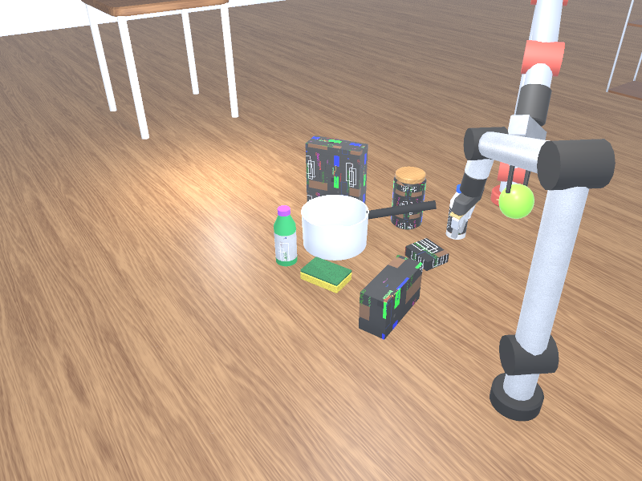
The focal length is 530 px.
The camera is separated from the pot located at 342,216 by 144 centimeters.
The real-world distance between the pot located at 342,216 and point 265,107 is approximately 102 centimeters.
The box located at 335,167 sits 138 centimeters from the camera.
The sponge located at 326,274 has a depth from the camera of 123 centimeters.
